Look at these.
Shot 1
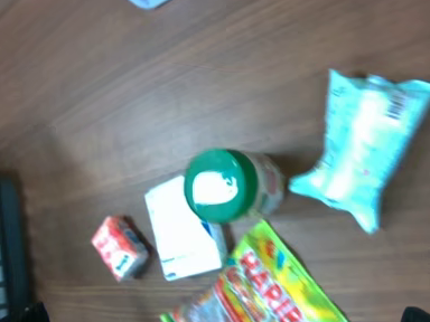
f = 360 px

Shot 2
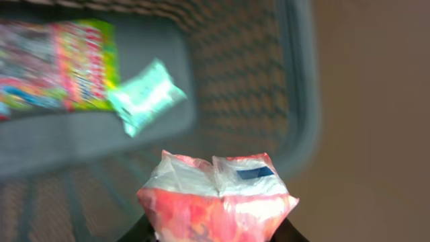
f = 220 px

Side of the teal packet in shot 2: left.
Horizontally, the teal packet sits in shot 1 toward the right.
